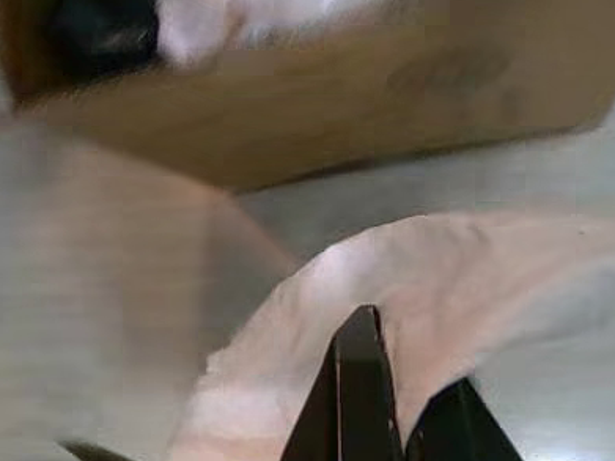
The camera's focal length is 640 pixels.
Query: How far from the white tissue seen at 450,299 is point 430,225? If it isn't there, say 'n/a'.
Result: 4.0 centimetres.
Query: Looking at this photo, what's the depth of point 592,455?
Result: 56.0 centimetres.
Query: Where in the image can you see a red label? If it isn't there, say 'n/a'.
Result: n/a
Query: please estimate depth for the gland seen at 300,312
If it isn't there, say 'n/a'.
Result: n/a
